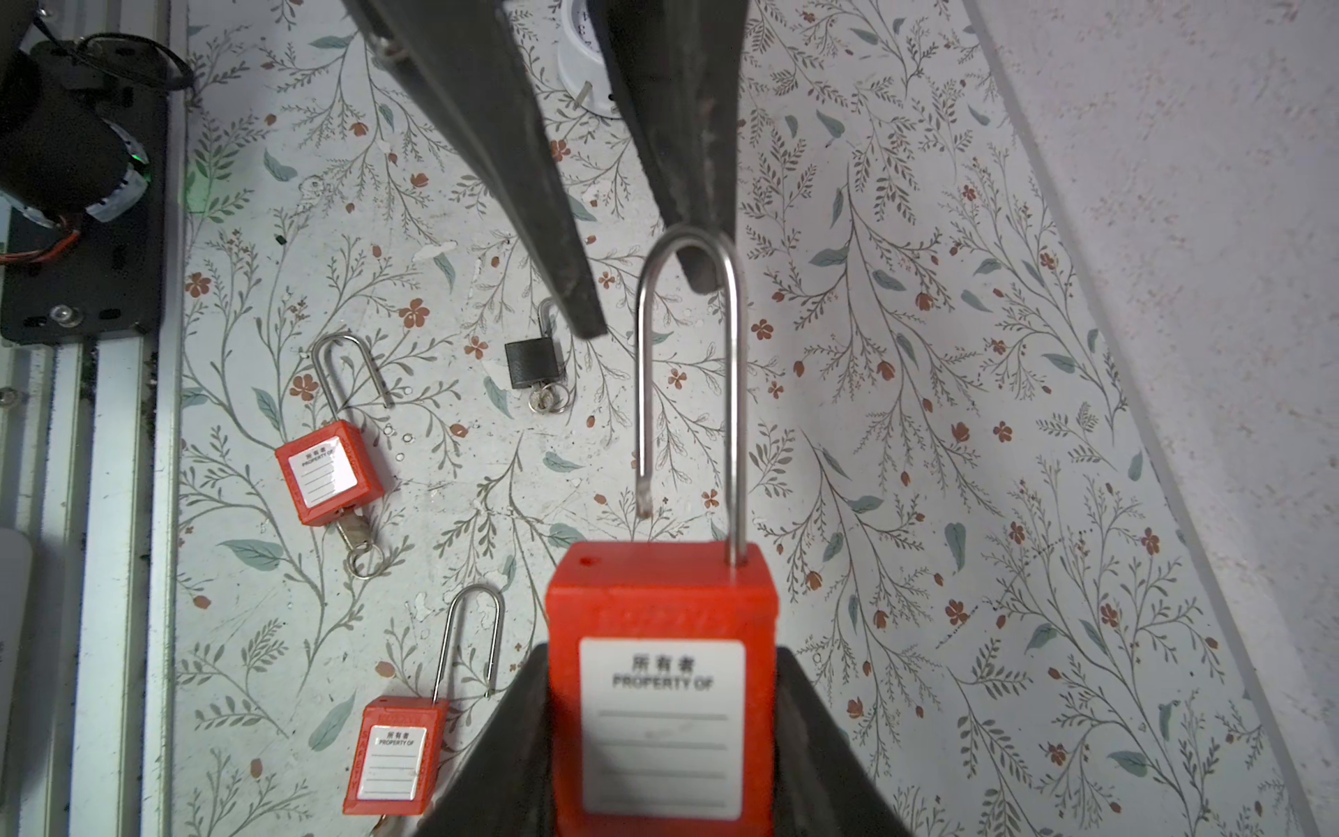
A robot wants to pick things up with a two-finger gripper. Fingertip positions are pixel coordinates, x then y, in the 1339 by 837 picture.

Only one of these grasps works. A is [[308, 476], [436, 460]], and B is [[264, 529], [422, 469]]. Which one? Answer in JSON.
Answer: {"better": "B", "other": "finger_hits_object"}

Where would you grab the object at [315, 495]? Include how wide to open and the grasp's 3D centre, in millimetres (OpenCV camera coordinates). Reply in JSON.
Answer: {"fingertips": [[292, 525], [399, 473]], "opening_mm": 61, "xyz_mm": [-188, 52, 278]}

